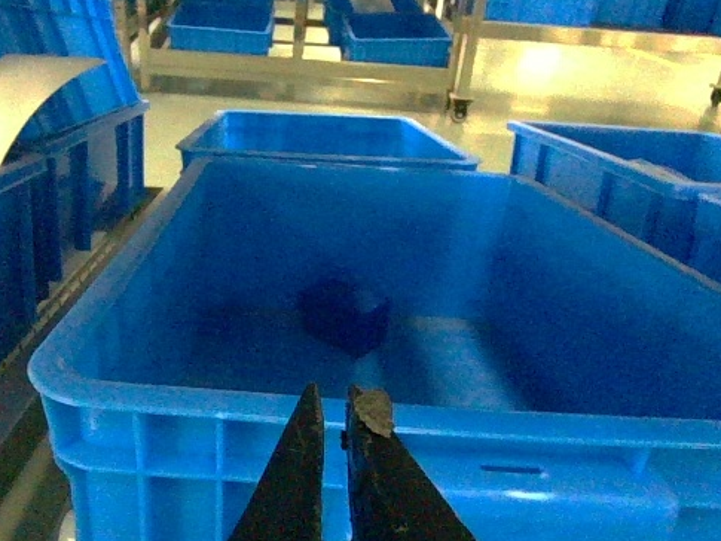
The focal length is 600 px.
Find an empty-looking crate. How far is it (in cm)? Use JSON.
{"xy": [243, 133], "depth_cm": 100.0}
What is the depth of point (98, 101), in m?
0.771
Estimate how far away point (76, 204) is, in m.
0.702
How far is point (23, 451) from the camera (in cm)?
39.1
